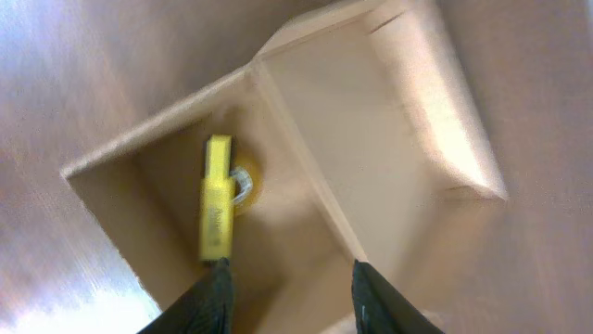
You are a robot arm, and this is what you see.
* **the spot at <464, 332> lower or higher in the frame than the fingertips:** Lower.
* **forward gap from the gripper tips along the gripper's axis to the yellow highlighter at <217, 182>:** 15.6 cm.
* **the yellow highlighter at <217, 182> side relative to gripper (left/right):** Left.
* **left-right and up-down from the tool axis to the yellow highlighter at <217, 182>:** Left by 6.6 cm, down by 4.8 cm.
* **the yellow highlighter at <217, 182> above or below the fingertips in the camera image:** Above.
